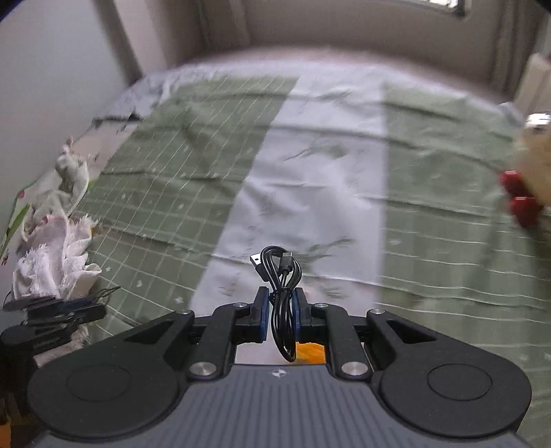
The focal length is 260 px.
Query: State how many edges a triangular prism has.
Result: Nine edges
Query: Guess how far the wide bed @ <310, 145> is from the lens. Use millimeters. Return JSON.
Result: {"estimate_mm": 584}
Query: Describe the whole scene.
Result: A black gripper reaches in from the bottom edge over a large surface covered in grey and white patterned cloth, which looks like a bed. A thin black looped item is near the middle with something orange close by, and floral fabric is bunched up at the left. A beige and red item is partly visible at the right edge.
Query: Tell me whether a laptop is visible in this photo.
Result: No, there is no laptop in view.
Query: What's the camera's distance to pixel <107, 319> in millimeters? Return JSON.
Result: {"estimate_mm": 399}
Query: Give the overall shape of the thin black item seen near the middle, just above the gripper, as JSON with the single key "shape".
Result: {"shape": "elongated loop"}
